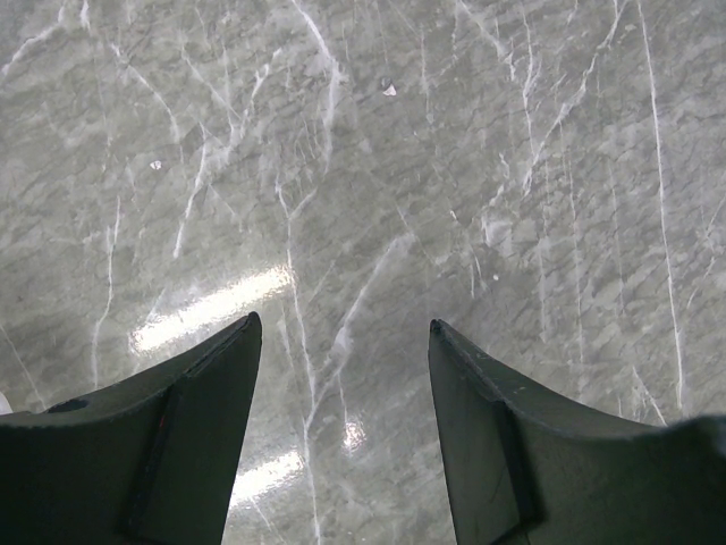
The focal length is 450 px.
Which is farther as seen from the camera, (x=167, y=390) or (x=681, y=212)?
(x=681, y=212)

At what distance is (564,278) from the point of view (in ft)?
1.090

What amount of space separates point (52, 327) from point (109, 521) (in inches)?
11.28

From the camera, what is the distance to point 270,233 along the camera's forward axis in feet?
1.033

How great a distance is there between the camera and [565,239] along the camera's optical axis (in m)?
0.334

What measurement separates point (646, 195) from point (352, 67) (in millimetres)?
247

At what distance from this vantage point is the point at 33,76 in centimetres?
30.7

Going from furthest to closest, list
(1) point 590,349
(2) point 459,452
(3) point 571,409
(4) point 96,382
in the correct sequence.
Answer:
(1) point 590,349, (4) point 96,382, (2) point 459,452, (3) point 571,409

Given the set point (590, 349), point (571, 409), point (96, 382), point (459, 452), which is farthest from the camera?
point (590, 349)

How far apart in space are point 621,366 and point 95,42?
0.451m

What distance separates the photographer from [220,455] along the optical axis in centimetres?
11.1

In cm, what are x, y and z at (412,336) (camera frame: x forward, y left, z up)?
(31.9, -3.7, -4.4)

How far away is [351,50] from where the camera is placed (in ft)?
1.078

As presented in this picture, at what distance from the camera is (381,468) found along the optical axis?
31.2 centimetres

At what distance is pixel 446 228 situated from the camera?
0.326 m

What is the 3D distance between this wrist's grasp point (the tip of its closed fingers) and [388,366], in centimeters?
17.6

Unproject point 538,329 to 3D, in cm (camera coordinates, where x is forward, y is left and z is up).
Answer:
(32.8, -13.1, -4.0)

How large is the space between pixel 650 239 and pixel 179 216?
0.353m

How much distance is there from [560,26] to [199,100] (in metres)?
0.283

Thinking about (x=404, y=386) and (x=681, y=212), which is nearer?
(x=404, y=386)

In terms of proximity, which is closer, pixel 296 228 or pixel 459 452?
pixel 459 452

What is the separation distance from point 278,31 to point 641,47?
286 millimetres

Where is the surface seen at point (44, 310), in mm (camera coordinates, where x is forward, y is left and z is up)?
(298, 215, -24)

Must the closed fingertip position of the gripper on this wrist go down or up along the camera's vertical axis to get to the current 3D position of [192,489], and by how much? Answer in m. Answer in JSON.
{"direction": "down", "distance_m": 0.028}

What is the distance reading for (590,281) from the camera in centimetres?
33.4

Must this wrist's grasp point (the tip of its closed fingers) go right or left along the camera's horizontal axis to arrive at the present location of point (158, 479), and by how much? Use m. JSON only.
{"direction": "left", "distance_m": 0.030}

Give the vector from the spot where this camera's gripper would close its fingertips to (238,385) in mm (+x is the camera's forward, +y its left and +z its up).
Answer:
(-24, 29, -13)
